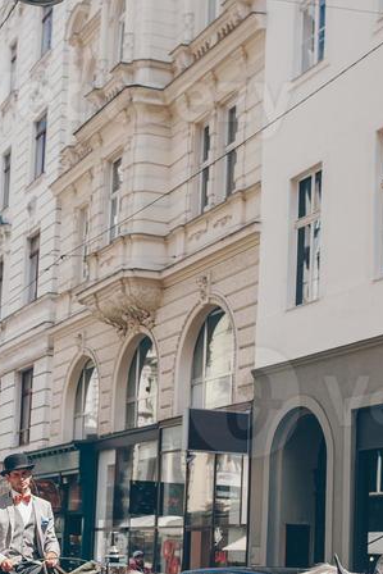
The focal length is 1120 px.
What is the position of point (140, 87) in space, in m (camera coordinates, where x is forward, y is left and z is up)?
(25.32, 1.14, 4.35)

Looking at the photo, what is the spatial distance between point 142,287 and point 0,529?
16074 millimetres

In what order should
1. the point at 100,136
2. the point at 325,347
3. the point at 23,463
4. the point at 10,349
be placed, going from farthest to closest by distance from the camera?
the point at 10,349 > the point at 100,136 > the point at 325,347 > the point at 23,463

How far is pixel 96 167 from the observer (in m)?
28.2

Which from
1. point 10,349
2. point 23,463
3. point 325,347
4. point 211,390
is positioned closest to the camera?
point 23,463

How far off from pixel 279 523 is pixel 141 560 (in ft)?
11.9

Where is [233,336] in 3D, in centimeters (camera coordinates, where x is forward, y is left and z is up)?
(2160, -81, -95)

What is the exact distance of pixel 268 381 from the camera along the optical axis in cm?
1993

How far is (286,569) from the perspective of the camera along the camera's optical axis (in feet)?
39.5

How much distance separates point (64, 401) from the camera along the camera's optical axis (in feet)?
95.5

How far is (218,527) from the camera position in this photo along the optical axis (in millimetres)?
21176

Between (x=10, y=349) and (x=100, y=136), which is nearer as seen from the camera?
(x=100, y=136)

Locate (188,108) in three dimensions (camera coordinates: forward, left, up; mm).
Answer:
(24662, 70, 3798)

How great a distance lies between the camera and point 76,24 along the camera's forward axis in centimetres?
3084

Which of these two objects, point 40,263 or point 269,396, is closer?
point 269,396

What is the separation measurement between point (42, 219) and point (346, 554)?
1731 centimetres

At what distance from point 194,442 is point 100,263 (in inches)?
309

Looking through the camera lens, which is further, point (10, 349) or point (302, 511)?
point (10, 349)

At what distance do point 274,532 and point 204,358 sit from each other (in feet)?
15.6

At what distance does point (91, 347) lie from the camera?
2768 centimetres

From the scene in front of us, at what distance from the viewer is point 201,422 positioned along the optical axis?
19862 millimetres

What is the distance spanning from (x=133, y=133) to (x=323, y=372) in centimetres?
931

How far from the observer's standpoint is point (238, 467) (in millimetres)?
20669
